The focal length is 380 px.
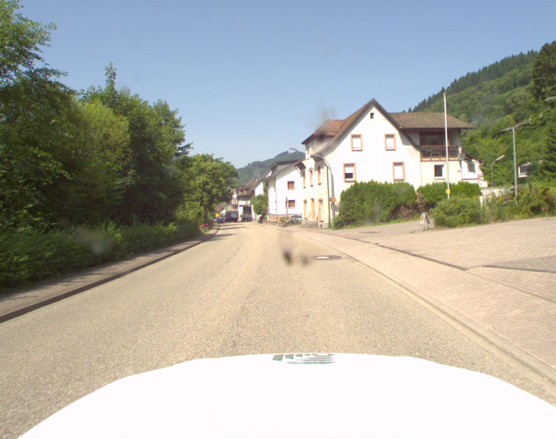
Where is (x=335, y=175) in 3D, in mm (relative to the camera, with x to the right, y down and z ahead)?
(5467, -4131, 35021)

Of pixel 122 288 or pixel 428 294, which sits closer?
pixel 428 294

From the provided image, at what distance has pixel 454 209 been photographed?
18.6m

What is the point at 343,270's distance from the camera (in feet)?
32.5

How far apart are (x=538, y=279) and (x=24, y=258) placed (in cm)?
1053

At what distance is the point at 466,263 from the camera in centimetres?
879

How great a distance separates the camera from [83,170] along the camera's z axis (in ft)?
54.1

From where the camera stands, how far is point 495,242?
1148cm

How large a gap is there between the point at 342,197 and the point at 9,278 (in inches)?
967

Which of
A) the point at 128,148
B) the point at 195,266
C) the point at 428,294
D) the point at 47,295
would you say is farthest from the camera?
the point at 128,148

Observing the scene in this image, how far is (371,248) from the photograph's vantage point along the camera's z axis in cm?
1440

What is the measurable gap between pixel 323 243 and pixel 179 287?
37.2ft

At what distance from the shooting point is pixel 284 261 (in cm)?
1210

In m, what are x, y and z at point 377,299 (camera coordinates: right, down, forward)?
(1.76, 1.38, 6.54)

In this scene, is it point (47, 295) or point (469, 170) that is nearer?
point (47, 295)

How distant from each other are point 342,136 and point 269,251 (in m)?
22.5

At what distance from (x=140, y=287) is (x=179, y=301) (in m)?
2.26

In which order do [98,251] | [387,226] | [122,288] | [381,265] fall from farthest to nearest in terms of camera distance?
[387,226] > [98,251] > [381,265] > [122,288]

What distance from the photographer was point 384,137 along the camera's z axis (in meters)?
35.5

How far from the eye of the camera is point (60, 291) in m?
8.50

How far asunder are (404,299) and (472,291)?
1150 millimetres

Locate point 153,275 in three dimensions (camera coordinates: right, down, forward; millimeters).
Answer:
(-3494, 1546, 10950)

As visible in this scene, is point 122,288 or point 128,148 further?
point 128,148
